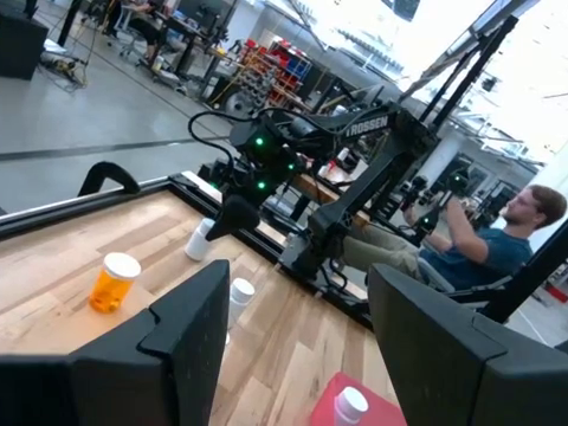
What's the z-distance of the spot at pixel x=507, y=331 from the camera in metres?
0.07 m
Quick check: how far is the spot at pixel x=176, y=120 from the spot at pixel x=94, y=162 in metres?
2.27 m
How far does the spot at pixel x=507, y=331 sit from the spot at pixel x=101, y=129 in metres?
3.60 m
Depth to the spot at pixel x=25, y=326, please. (in metres)
0.39 m
which of the spot at pixel x=176, y=120 and the spot at pixel x=101, y=129 does the camera see from farther away
The spot at pixel x=176, y=120
what depth is the spot at pixel x=94, y=162 at
(in metres)
2.65 m
